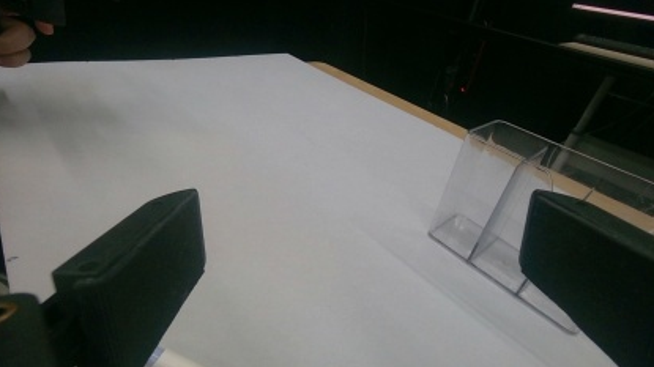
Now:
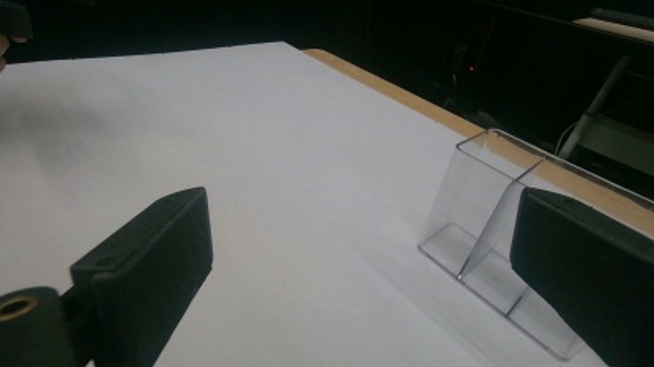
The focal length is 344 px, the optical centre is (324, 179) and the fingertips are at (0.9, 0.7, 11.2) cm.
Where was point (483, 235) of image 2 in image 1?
[488, 225]
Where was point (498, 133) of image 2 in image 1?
[503, 124]
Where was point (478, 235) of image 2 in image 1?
[484, 225]
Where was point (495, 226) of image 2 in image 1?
[499, 217]
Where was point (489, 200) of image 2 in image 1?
[492, 195]
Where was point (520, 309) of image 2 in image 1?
[529, 288]
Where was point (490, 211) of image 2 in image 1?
[494, 204]
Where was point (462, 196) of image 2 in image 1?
[467, 191]
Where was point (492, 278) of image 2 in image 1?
[500, 261]
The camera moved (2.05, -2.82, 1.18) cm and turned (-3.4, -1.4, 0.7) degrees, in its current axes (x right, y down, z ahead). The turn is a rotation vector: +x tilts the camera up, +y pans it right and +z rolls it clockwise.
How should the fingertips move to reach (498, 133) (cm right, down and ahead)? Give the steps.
Same point in image 1: (503, 124)
Lens distortion: small
Corrected for the turn = (503, 124) rotated by (3.4, 1.4, -0.7) degrees = (515, 100)
Parallax in y = 100 - 133 = -33 px
Pixels from centre = 100 - 179 = -79 px
Depth = (focal length * move down - pixels from centre * move ahead) / parallax = (344 * (-2.82) - (-79) * 1.18) / (-33) = (-970.08 - (-93.22)) / (-33) = -876.86 / (-33) = 26.6 cm
Right of the camera ≈ 13.6 cm
Down from the camera ≈ -3.6 cm
From the fingertips = (right, down, depth) - fingertips = (13.6, -3.6, 26.6) - (0.9, 0.7, 11.2) = (12.7, -4.3, 15.4) cm
Would the fingertips close on that exact spot? no
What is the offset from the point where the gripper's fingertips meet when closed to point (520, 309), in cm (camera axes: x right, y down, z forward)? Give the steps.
Same point in image 1: (529, 288)
Lens distortion: small
Corrected for the turn = (529, 288) rotated by (3.4, 1.4, -0.7) degrees = (538, 265)
Parallax in y = 265 - 309 = -44 px
Pixels from centre = 265 - 179 = 86 px
Depth = (focal length * move down - pixels from centre * move ahead) / parallax = (344 * (-2.82) - 86 * 1.18) / (-44) = (-970.08 - 101.48) / (-44) = -1071.56 / (-44) = 24.4 cm
Right of the camera ≈ 14.2 cm
Down from the camera ≈ 9.3 cm
From the fingertips = (right, down, depth) - fingertips = (14.2, 9.3, 24.4) - (0.9, 0.7, 11.2) = (13.3, 8.6, 13.2) cm
Would the fingertips close on that exact spot? no
